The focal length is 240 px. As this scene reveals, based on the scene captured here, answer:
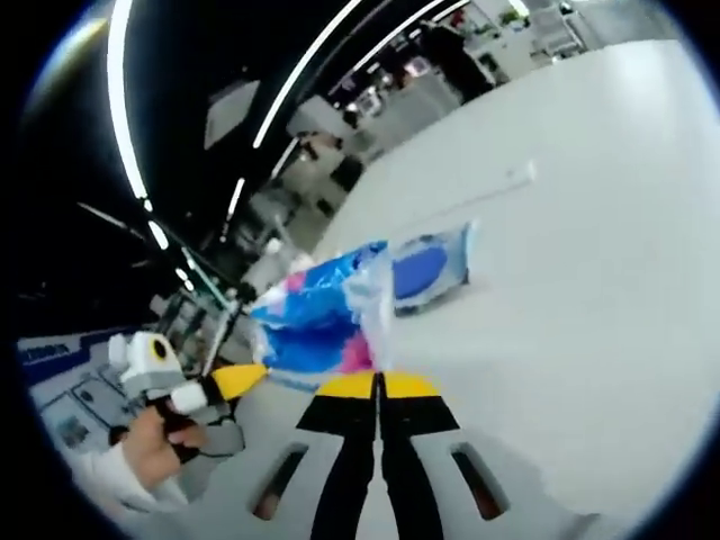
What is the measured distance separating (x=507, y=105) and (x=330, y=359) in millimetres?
677

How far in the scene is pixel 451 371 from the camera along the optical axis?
206 millimetres

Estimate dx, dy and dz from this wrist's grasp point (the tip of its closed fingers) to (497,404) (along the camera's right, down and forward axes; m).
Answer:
(0.092, 0.060, 0.023)

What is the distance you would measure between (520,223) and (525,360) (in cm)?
16.4

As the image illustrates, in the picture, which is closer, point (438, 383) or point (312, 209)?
point (438, 383)

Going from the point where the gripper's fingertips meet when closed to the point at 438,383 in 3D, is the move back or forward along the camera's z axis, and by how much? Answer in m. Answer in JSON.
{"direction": "forward", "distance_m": 0.081}

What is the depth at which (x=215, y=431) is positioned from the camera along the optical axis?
407 mm

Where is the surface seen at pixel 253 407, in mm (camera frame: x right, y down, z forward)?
(-299, 365, 470)

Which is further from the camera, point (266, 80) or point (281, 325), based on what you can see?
point (266, 80)

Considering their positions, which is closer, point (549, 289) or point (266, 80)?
point (549, 289)

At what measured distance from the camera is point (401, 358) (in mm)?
266

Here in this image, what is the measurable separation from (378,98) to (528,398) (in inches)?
148.32

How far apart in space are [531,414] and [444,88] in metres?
1.05

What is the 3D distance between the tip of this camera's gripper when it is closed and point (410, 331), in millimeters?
162

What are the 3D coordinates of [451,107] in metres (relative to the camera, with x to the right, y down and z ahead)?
(0.325, -0.636, 0.779)

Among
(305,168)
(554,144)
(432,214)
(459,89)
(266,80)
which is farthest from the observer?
(305,168)

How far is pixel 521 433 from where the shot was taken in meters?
0.12

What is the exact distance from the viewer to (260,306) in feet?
0.67

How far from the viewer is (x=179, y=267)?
310.6 centimetres

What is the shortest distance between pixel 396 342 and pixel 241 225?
4.84m

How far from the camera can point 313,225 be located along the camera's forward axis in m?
4.41

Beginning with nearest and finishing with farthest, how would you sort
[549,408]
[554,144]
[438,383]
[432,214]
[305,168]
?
[549,408]
[438,383]
[554,144]
[432,214]
[305,168]

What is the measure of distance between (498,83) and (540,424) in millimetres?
3094

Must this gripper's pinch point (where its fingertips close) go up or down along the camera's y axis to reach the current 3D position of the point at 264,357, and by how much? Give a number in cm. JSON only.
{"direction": "down", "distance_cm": 2.7}

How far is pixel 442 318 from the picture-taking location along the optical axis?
25.7cm

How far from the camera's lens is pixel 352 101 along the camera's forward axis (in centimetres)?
301.4

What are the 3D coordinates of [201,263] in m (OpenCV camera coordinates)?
(-0.593, 0.000, 0.683)
